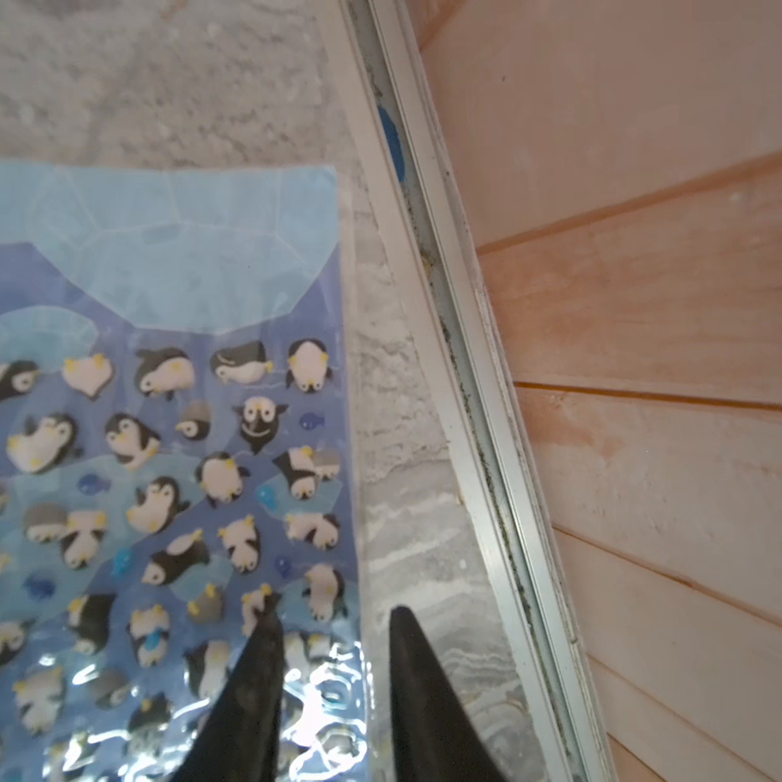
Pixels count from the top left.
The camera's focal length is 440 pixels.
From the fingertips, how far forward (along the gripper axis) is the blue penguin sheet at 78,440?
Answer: Around 0.8cm.
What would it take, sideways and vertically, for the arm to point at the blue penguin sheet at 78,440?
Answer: Left 5.1cm, then up 4.1cm.
